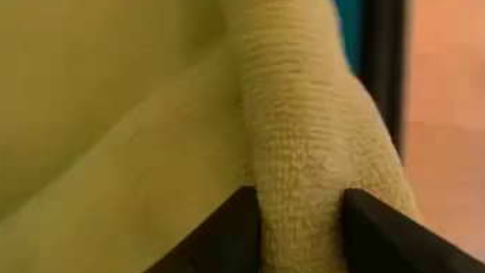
Query: Please find the distance between the towel @ x=82, y=72 and the gripper's fingertips.
A. 27.4 centimetres
B. 5.8 centimetres
C. 16.3 centimetres
D. 9.8 centimetres
Result: D
